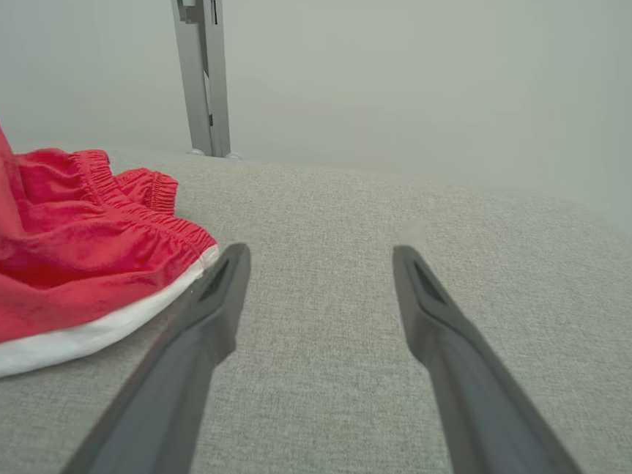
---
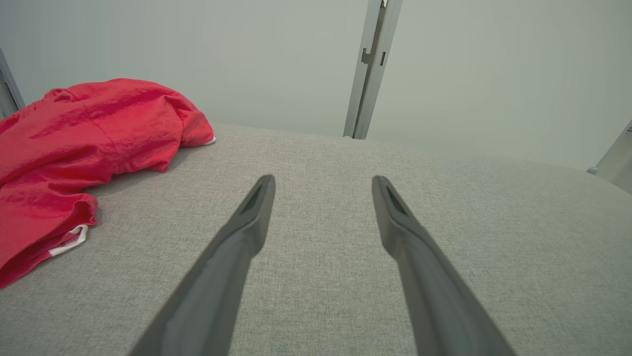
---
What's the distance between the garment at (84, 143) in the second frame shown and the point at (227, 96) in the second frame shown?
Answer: From the garment at (84, 143) in the second frame shown to the point at (227, 96) in the second frame shown it is 50.5 centimeters.
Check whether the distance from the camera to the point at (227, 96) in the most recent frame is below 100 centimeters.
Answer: yes
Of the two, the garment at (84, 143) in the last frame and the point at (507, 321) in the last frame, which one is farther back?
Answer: Between the point at (507, 321) in the last frame and the garment at (84, 143) in the last frame, the one that lies farther from the camera is the garment at (84, 143) in the last frame.
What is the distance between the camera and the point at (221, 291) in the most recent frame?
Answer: From the lens, the point at (221, 291) in the most recent frame is about 6.1 centimeters away.
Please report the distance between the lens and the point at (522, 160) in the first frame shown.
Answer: The distance from the camera to the point at (522, 160) in the first frame shown is 69.6 centimeters.
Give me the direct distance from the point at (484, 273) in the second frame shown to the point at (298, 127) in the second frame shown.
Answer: The point at (484, 273) in the second frame shown and the point at (298, 127) in the second frame shown sit about 61.4 centimeters from each other.
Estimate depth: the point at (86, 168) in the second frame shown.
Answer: From the lens, the point at (86, 168) in the second frame shown is about 23.0 centimeters away.
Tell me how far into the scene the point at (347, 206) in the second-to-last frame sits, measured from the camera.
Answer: As far as I can tell, the point at (347, 206) in the second-to-last frame is 32.7 centimeters from the camera.
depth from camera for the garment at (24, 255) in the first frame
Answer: The distance between the lens and the garment at (24, 255) in the first frame is 17.7 centimeters.
